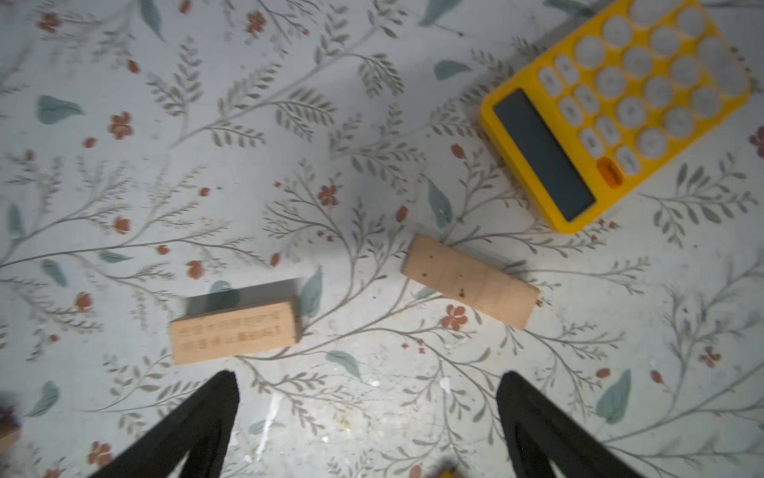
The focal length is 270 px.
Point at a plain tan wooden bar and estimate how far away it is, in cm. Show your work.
Position in the image: (462, 277)
Opposite edges: (407, 253), (531, 310)
Size in the image = sqrt((531 - 407)**2 + (310 - 253)**2) = 136 px
Actual size ~ 7.6 cm
Distance = focal length * actual size / size in the image = 270 * 7.6 / 136 = 15.1 cm
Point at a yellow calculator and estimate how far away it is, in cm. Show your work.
Position in the image: (643, 78)
Opposite edges: (567, 36), (662, 165)
Size in the image = sqrt((662 - 567)**2 + (165 - 36)**2) = 160 px
Actual size ~ 8.5 cm
Distance = focal length * actual size / size in the image = 270 * 8.5 / 160 = 14.3 cm
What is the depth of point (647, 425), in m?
0.162
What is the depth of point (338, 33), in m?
0.170
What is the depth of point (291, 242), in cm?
17.0
